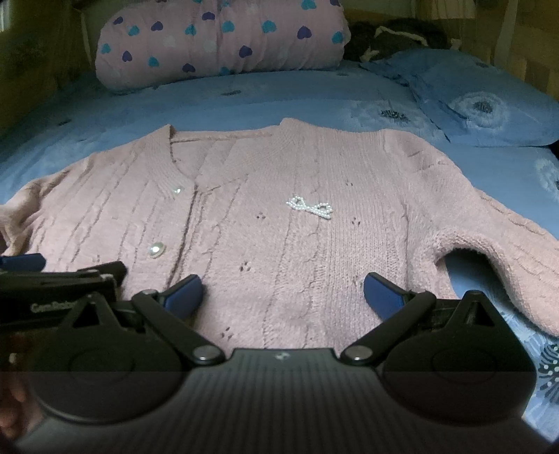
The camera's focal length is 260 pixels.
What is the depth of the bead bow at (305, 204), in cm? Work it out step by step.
Actual size: about 3.7 cm
Endpoints: (289, 199), (332, 213)
Size in the image = sqrt((332 - 289)^2 + (213 - 199)^2) = 45 px
Distance from the camera = focal length * actual size / size in the image = 260 * 3.7 / 45 = 21.4 cm
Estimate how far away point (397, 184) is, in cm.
21.4
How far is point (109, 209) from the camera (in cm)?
21.3
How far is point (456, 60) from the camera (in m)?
0.528
